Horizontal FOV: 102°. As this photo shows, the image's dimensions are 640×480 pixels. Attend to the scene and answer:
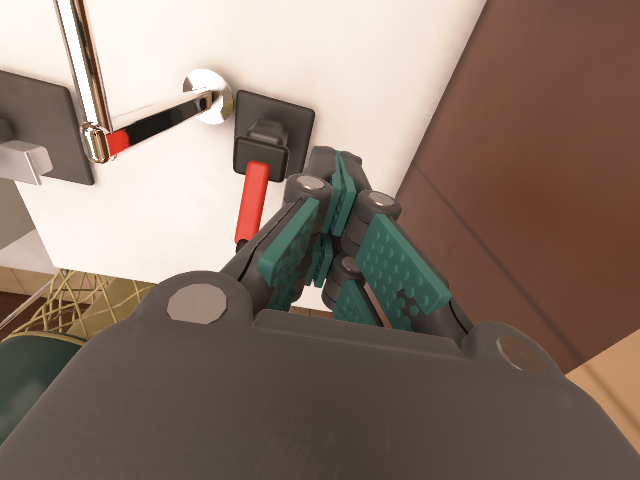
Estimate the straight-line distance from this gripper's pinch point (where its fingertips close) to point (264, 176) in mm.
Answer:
228

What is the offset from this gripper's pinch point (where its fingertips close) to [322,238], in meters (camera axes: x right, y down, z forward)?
(-0.001, 0.015, -0.009)

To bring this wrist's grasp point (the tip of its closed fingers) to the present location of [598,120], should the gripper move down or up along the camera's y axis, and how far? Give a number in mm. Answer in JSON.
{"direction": "up", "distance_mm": 66}

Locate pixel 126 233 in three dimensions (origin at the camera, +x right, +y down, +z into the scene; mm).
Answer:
(-403, -14, 538)

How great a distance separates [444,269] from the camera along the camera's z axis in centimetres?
30.4

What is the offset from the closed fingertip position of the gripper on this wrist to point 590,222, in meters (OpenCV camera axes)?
(0.174, 0.004, 0.040)

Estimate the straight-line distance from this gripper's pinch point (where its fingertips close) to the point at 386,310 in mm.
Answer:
67

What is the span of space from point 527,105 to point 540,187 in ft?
0.282

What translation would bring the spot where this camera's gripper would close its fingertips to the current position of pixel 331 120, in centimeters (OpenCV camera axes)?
(1.6, -17.5, 28.3)

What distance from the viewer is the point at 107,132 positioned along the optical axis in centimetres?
18.3

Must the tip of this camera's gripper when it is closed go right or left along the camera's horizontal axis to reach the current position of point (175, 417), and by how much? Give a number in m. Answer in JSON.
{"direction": "left", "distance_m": 0.017}

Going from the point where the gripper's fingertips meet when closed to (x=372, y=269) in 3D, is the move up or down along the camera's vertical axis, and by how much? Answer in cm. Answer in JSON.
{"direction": "down", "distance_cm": 2.5}

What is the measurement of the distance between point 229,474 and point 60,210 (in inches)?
27.54

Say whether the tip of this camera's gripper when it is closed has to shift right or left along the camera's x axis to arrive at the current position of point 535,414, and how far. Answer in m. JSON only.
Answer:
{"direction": "right", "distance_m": 0.027}

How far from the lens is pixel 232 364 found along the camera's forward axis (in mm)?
31

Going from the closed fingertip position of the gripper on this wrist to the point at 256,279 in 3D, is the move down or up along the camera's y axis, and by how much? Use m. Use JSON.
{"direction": "down", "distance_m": 0.023}

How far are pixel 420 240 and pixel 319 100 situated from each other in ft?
0.851

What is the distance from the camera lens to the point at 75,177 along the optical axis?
45.1cm

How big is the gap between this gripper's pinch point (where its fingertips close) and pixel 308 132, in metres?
0.320

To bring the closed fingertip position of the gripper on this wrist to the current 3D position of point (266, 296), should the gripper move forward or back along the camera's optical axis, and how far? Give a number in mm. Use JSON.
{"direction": "back", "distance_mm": 75}
